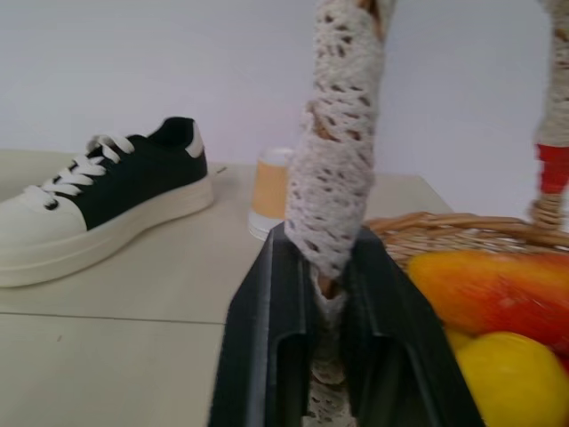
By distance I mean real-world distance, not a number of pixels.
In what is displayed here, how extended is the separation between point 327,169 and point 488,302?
0.180 m

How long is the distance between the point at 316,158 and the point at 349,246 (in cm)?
1.8

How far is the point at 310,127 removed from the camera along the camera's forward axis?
66 millimetres

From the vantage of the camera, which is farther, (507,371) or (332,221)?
(507,371)

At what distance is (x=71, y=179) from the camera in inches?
12.40

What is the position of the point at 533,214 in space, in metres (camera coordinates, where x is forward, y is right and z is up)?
(0.244, 0.176, -0.001)

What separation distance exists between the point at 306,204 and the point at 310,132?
1.3 cm

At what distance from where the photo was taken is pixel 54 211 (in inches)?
11.65

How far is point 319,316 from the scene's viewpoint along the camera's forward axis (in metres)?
0.067

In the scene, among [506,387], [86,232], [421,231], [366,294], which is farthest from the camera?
[86,232]

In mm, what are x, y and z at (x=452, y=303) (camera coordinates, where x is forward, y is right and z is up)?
(205, 100, -53)

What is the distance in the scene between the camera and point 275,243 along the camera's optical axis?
0.229 feet

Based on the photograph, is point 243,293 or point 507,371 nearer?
point 243,293

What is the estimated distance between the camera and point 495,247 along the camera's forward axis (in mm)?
239

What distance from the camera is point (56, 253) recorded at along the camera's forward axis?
11.49 inches

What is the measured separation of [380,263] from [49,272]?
0.313 meters

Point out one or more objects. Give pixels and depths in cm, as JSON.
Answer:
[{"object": "yellow-and-red mango", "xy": [484, 288], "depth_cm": 20.2}, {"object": "yellow lemon", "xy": [511, 378], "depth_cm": 16.7}]

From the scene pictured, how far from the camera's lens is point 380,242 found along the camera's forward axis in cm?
7.1
